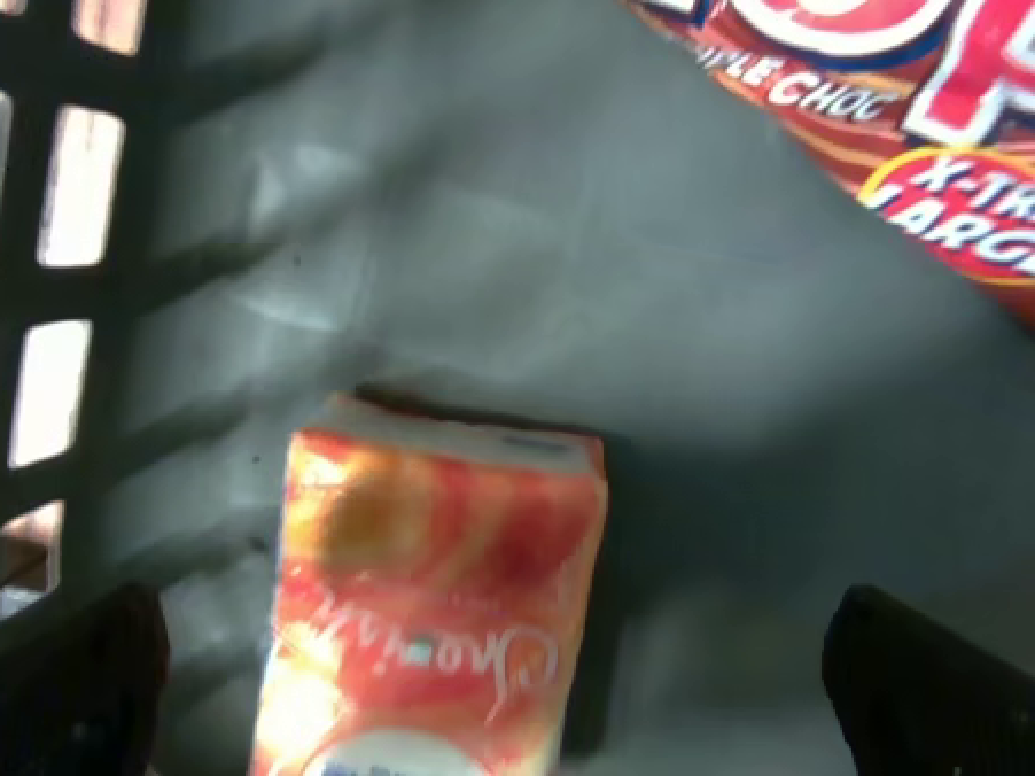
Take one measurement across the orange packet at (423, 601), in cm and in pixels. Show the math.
Actual size ≈ 5.0 cm
Endpoints: (278, 584), (583, 620)
Size in the image = √((583 − 278)² + (620 − 584)²) = 307 px
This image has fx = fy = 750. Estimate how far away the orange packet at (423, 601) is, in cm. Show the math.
Depth = focal length × actual size ÷ size in the image = 750 × 5.0 ÷ 307 = 12.2 cm
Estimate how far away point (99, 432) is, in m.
0.142
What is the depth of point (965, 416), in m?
0.131
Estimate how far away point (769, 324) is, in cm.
13.2
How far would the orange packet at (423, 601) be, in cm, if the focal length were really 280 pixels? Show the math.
Depth = focal length × actual size ÷ size in the image = 280 × 5.0 ÷ 307 = 4.6 cm
